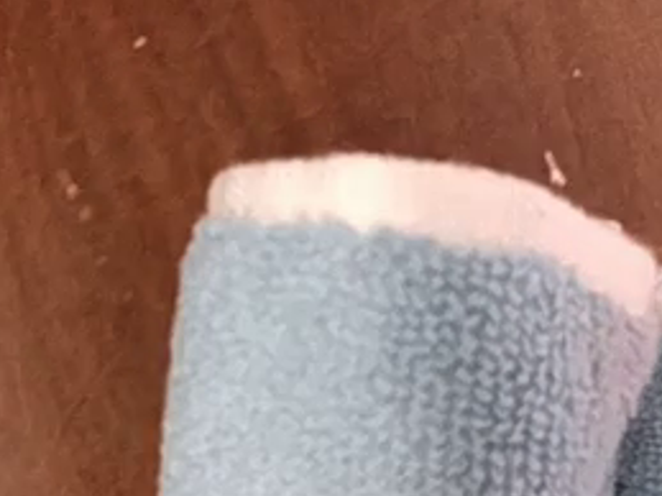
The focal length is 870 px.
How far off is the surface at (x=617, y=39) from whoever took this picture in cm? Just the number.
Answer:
14.0
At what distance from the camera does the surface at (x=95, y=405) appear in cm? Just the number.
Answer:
10.9
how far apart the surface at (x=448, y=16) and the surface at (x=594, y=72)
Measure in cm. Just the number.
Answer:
2.6
